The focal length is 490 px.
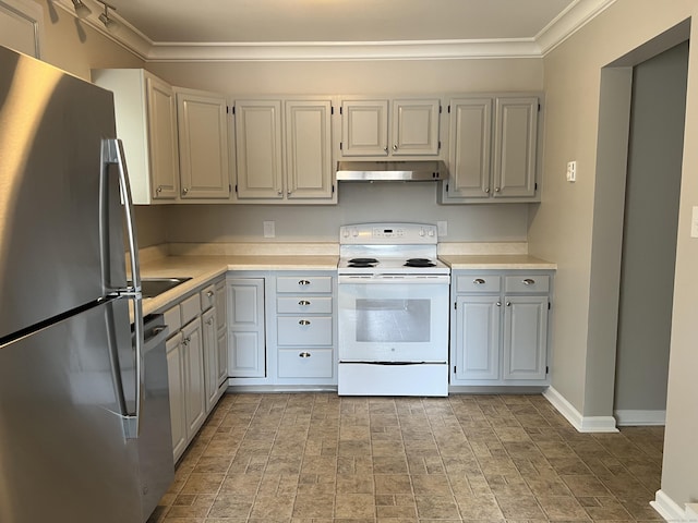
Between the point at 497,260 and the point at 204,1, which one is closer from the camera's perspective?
the point at 204,1

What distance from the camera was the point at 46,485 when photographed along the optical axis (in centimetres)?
115

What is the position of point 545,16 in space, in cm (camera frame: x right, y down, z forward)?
(123, -154, 304)

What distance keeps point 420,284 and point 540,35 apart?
6.33 feet

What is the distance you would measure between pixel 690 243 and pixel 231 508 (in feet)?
7.23

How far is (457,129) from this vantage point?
350cm

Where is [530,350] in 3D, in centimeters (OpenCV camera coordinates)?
(126, 62, 336)

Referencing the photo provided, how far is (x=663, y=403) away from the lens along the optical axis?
2.92 m

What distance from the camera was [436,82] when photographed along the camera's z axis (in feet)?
12.1

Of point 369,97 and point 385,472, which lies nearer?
point 385,472

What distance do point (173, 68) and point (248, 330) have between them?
2076mm

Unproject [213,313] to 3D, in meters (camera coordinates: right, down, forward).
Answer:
(-0.85, 0.32, 3.03)

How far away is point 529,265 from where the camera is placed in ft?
10.8

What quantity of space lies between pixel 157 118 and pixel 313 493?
2.34m

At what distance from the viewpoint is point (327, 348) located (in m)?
3.41

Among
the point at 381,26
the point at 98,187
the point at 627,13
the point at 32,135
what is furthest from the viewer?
the point at 381,26

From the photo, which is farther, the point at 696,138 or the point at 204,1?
the point at 204,1

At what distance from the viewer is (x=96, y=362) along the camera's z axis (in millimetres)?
1353

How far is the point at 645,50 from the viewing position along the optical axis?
2.37 m

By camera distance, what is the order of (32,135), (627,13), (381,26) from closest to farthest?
(32,135) < (627,13) < (381,26)

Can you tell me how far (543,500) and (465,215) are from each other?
7.27 ft

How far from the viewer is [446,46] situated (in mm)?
3570

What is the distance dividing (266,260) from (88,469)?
2.28 meters
